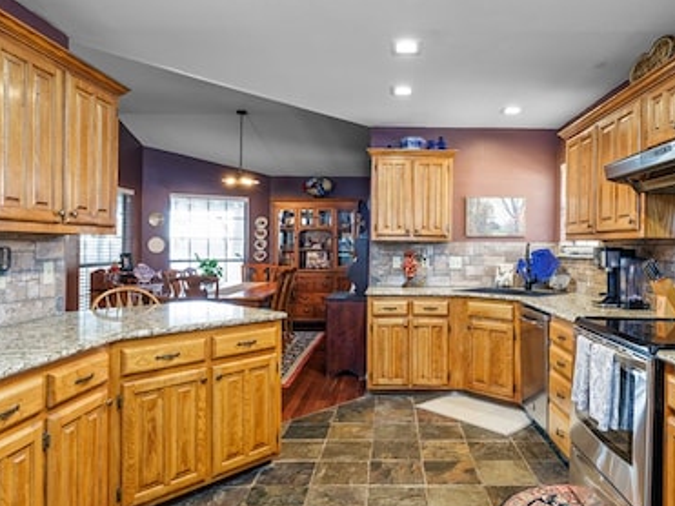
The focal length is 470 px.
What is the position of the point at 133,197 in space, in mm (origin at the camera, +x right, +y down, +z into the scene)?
(-2901, -816, 7330)

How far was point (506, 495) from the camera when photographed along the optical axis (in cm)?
239

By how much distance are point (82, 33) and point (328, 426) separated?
2932mm

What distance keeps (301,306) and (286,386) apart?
3.77 m

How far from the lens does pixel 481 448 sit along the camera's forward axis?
2.96 metres

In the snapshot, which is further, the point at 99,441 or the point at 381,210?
the point at 381,210

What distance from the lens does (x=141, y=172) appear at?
752 cm

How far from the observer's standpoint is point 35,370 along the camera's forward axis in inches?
72.3

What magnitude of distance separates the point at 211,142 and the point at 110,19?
4824mm

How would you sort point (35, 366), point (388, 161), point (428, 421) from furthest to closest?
point (388, 161) → point (428, 421) → point (35, 366)

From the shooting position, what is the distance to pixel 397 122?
15.0ft

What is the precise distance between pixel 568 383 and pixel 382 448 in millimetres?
1229

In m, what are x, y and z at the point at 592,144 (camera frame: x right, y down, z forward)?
(1.83, -0.77, 3.15)

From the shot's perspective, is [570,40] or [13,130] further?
[570,40]

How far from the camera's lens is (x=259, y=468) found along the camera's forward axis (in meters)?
2.80

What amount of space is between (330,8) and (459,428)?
2809 mm

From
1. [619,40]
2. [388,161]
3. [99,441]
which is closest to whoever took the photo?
[99,441]

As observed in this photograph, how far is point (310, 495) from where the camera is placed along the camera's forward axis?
2.49 metres

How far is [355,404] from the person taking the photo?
3.86 metres

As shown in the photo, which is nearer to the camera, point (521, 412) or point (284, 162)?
point (521, 412)

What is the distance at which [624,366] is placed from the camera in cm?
185

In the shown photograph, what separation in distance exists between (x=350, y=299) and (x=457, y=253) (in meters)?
1.14

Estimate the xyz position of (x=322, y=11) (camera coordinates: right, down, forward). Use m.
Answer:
(-0.06, -1.25, 2.45)
